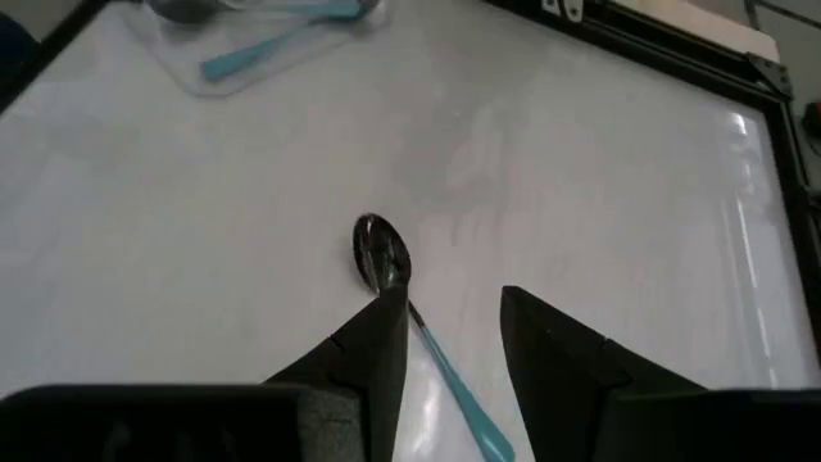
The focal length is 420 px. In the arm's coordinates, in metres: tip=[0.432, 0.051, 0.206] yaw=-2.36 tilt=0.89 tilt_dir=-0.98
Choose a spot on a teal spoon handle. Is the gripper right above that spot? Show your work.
Teal spoon handle: at (494, 444)
Going straight down, the gripper lands at: (361, 403)
Error right in the image ≈ 0.096 m
Error up in the image ≈ -0.024 m
Image right, in the arm's axes = (cos(yaw), sin(yaw)) = (cos(-2.36), sin(-2.36)) = (-0.710, -0.704)
Image up, in the arm's axes = (-sin(yaw), cos(yaw)) = (0.704, -0.710)
Move = error right * image right + error up * image up = 0.096 * (-0.710, -0.704) + (-0.024) * (0.704, -0.710) = (-0.085, -0.051) m
New position = tip + move = (0.432, 0.051) + (-0.085, -0.051) = (0.347, 0.000) m
Distance to move = sqrt((-0.085)^2 + (-0.051)^2) = 0.099 m
Lined up (within 0.02 m)? 0.099 >= 0.02, so no
